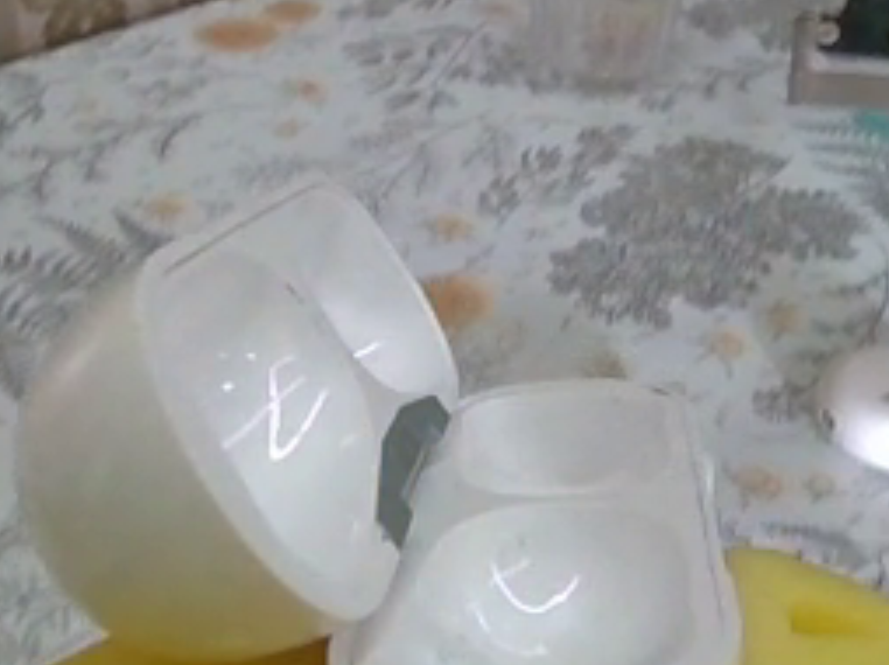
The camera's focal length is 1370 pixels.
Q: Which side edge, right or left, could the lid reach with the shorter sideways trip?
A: left
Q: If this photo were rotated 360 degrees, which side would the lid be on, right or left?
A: left
